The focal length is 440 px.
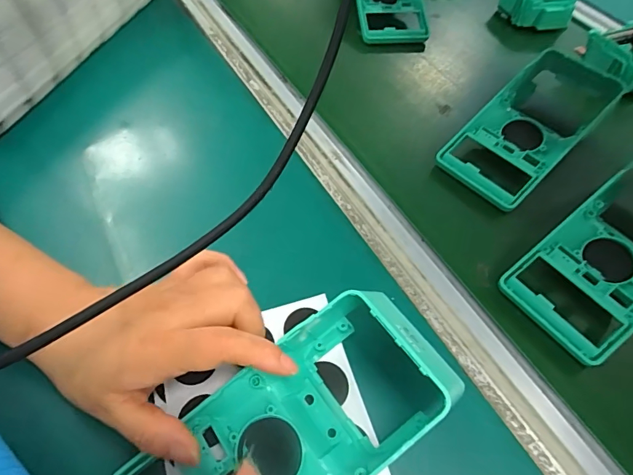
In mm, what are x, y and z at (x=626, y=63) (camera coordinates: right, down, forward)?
(319, -181, 472)

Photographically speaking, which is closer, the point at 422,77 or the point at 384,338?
the point at 384,338

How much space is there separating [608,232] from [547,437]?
0.17 m

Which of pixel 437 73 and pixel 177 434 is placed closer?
pixel 177 434

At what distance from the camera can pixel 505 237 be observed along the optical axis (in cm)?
37.9

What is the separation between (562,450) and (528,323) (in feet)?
0.27

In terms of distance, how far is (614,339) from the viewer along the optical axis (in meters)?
0.31

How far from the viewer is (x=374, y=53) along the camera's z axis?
0.51 metres

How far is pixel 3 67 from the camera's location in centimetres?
34.5

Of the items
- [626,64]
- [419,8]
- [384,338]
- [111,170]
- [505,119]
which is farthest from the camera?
[419,8]

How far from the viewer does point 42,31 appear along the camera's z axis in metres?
0.37

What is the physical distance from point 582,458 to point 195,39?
20.06 inches

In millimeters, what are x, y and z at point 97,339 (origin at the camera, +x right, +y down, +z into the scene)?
(-114, 53, 222)

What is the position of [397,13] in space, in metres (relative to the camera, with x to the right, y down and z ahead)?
(0.097, -0.271, 0.533)

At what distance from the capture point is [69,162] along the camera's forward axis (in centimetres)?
37.5

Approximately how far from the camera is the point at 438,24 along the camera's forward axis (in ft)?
1.86

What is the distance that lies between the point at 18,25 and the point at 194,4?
8.99 inches

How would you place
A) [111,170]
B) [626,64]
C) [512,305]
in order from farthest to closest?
[626,64] > [111,170] > [512,305]

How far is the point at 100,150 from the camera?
0.38m

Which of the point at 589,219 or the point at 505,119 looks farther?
the point at 505,119

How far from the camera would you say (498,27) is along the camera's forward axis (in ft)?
1.85

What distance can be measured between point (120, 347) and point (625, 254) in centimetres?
35.4

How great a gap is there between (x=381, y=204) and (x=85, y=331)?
0.792 ft
